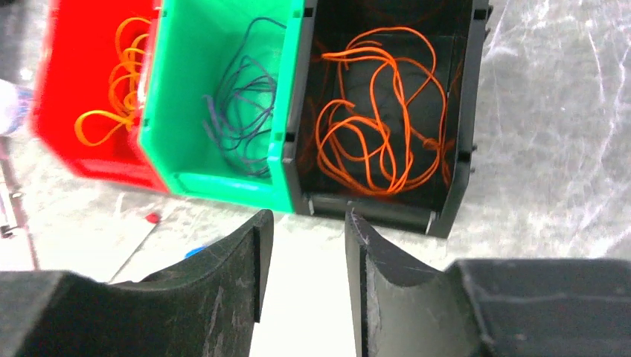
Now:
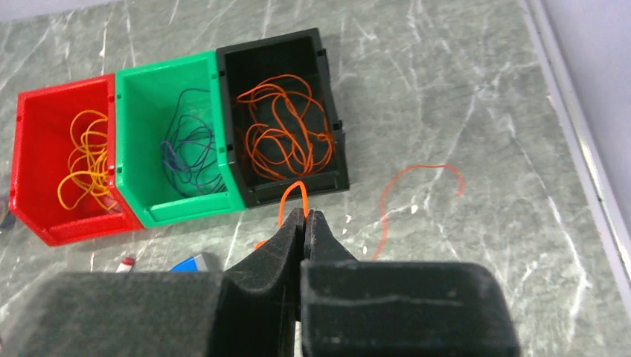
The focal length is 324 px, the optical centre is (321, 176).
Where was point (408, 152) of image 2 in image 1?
[556, 206]
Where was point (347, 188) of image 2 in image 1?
[443, 234]
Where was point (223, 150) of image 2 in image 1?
[280, 138]
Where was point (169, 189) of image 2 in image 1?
[212, 146]
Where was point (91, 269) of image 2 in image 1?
[118, 211]
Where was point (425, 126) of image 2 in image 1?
[603, 173]
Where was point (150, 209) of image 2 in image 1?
[179, 176]
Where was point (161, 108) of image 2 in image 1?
[225, 34]
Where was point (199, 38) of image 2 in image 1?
out of view
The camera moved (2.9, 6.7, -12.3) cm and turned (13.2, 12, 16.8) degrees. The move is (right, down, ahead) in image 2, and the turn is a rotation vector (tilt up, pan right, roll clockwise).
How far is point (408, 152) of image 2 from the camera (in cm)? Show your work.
In image 1: (556, 206)
Lens distortion: small
Without the rotation = (556, 206) rotated by (-13.2, -12, -16.8) degrees = (479, 220)
Parallax in x = 479 − 408 = 71 px
Pixels from centre = 479 − 321 = 158 px
Depth = (focal length × move right − pixels from centre × move ahead) / parallax = (324 × 2.9 − 158 × (-12.3)) / 71 = (939.6 − (-1943.4)) / 71 = 2883 / 71 = 40.6 cm
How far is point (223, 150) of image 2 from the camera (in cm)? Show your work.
In image 1: (280, 138)
Lens distortion: small
Without the rotation = (280, 138) rotated by (-13.2, -12, -16.8) degrees = (210, 237)
Parallax in y = 237 − 150 = 87 px
Pixels from centre = 237 − 176 = 61 px
Depth = (focal length × move down − pixels from centre × move ahead) / parallax = (324 × 6.7 − 61 × (-12.3)) / 87 = (2170.8 − (-750.3)) / 87 = 2921.1 / 87 = 33.6 cm
